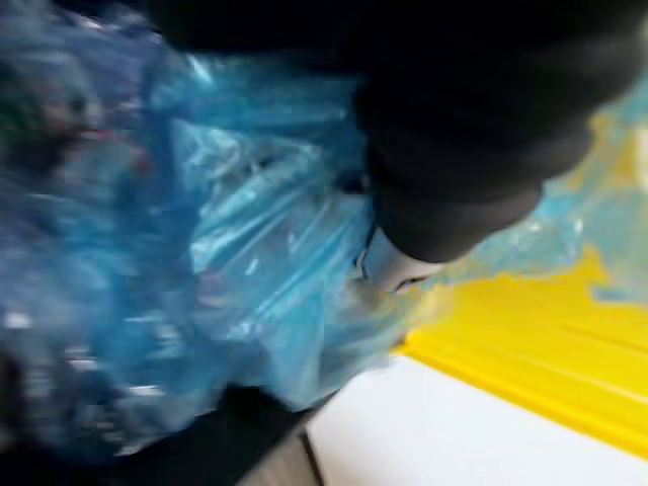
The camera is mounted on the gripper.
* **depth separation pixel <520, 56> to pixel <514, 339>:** 161 mm
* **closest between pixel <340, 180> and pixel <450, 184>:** pixel <450, 184>
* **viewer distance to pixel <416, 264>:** 96 mm
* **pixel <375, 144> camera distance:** 68 mm
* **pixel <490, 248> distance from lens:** 133 mm
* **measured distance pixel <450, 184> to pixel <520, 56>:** 24 mm
